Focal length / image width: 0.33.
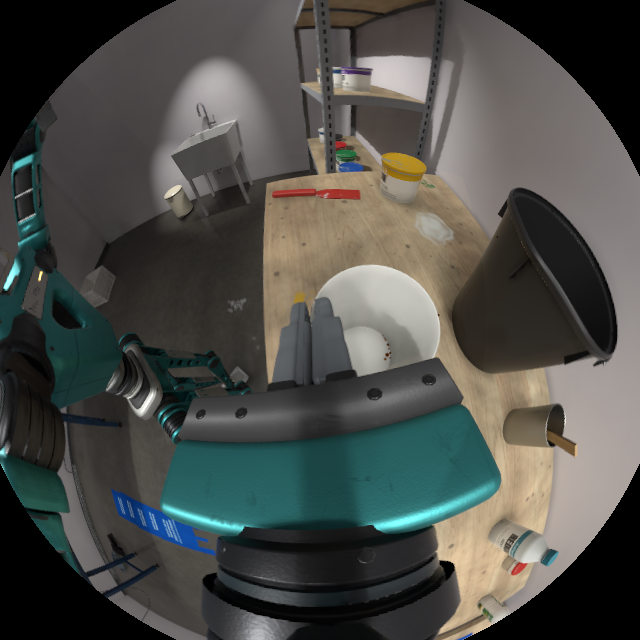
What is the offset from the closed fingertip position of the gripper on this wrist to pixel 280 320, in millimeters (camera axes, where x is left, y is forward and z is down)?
(71, 243, 3)

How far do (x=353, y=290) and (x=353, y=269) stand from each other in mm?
28

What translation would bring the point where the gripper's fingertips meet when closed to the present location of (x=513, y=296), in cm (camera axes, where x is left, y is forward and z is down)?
(-23.9, 2.6, -2.6)

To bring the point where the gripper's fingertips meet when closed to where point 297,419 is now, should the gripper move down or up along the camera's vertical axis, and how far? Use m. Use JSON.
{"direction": "down", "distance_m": 0.032}

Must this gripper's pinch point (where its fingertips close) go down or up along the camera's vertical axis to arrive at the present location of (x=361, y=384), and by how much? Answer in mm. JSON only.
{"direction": "down", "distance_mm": 23}

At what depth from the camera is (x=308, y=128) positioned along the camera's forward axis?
48.51 inches

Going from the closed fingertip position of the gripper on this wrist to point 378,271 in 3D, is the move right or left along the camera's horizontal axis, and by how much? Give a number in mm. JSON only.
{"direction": "right", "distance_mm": 52}

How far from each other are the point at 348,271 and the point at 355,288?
0.087ft

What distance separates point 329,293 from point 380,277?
0.152ft

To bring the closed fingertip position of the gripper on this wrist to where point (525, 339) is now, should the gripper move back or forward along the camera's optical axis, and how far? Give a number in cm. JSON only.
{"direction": "forward", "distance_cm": 2.5}

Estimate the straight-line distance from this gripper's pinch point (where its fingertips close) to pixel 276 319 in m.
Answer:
0.257

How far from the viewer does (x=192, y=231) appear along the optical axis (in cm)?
185.0

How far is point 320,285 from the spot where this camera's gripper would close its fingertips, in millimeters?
275

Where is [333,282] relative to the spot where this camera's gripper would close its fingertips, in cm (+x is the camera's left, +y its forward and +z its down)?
(-1.5, 0.9, -2.7)

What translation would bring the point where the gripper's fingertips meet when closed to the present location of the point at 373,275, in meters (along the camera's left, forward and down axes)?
(-0.049, 0.018, -0.035)

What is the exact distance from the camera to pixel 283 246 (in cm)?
46.8

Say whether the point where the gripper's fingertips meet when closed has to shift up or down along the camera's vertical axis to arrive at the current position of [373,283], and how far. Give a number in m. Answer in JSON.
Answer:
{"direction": "up", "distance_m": 0.030}

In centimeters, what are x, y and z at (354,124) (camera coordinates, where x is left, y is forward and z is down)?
(-29.0, 121.8, -164.2)

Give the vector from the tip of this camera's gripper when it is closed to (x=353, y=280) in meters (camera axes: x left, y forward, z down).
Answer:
(-0.032, 0.021, -0.031)

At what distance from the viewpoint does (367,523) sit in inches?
1.11
